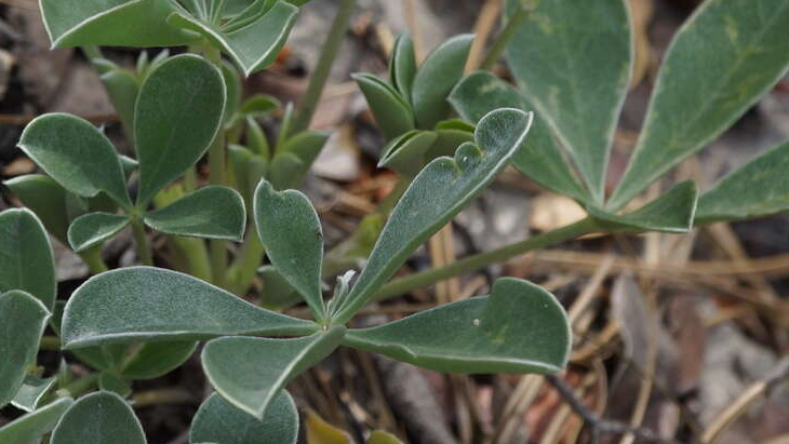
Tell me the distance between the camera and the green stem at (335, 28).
~25.5 centimeters
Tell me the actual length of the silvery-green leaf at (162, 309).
~3.0 centimeters
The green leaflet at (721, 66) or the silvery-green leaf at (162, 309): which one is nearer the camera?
the silvery-green leaf
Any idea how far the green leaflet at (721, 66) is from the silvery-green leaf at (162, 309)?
~9.2 centimeters
